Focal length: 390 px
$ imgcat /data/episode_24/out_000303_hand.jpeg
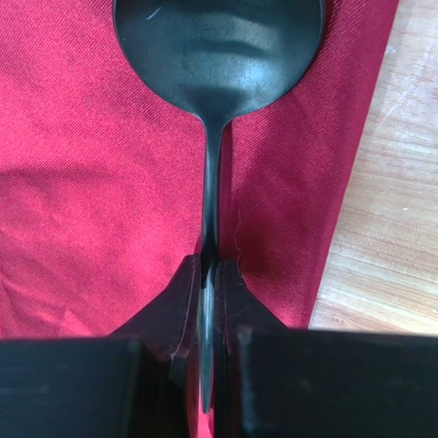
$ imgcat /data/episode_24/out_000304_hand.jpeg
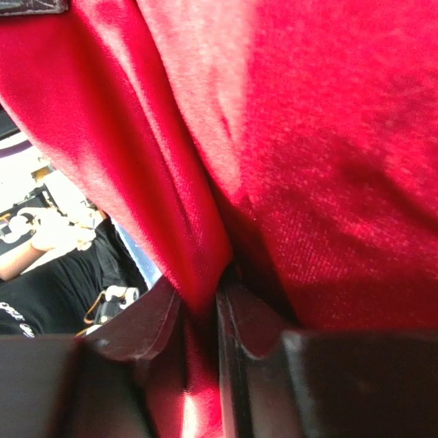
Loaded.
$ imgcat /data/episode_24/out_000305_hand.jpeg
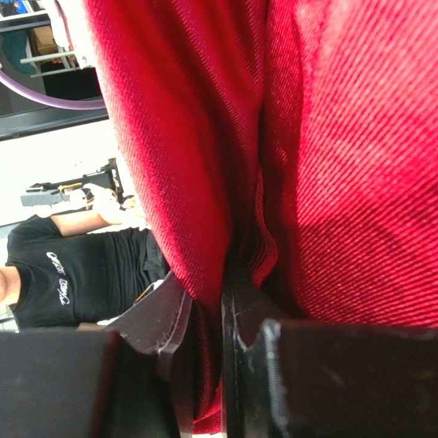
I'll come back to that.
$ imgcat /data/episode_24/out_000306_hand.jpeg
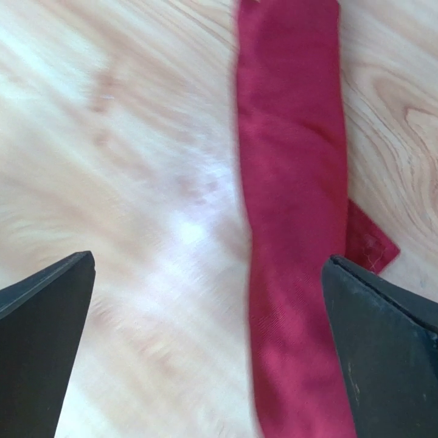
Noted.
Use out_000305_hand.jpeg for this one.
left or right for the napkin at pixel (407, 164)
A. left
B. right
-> B
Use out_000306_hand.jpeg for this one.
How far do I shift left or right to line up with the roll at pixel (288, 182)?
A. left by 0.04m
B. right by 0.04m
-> B
